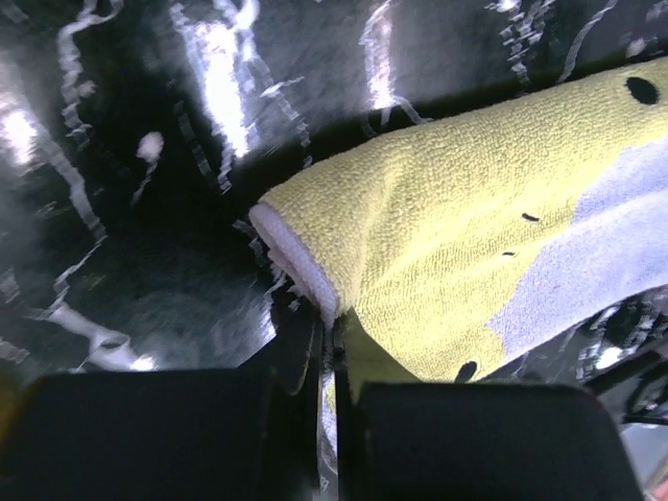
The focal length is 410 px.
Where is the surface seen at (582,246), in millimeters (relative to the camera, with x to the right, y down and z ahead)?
(117, -4, 191)

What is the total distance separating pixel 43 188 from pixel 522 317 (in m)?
0.195

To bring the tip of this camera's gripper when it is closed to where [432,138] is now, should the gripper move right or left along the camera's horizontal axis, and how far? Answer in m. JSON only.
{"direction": "right", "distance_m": 0.032}

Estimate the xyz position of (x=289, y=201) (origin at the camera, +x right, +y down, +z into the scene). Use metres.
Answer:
(-0.012, -0.014, 0.109)

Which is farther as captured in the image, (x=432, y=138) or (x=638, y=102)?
(x=638, y=102)

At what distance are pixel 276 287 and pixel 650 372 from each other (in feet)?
1.369

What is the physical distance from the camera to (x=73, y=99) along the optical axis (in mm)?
93

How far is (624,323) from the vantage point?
1.015 ft

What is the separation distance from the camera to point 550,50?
145 millimetres

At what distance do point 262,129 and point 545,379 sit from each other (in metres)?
0.282

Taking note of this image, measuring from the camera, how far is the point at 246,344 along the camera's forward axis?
0.503 ft

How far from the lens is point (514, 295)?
0.613ft

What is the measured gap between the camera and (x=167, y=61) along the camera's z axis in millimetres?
97

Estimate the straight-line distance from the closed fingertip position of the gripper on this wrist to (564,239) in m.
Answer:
0.113

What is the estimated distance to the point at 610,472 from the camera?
1.16 inches

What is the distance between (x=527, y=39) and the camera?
0.139 m

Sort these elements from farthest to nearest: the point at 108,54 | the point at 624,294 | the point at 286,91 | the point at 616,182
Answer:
1. the point at 624,294
2. the point at 616,182
3. the point at 286,91
4. the point at 108,54

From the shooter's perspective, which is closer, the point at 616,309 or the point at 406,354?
the point at 406,354

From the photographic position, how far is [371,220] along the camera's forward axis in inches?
4.65

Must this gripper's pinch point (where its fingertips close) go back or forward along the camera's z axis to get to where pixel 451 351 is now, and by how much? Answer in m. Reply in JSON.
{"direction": "forward", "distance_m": 0.035}

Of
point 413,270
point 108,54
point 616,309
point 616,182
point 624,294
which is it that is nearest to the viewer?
point 108,54

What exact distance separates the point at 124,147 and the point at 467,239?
117 mm

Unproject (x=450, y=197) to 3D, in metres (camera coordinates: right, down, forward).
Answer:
(0.036, -0.018, 0.127)

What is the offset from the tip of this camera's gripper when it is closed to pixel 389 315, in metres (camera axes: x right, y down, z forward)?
(0.023, 0.004, 0.008)

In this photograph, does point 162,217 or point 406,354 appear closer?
point 162,217

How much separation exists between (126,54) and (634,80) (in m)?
0.172
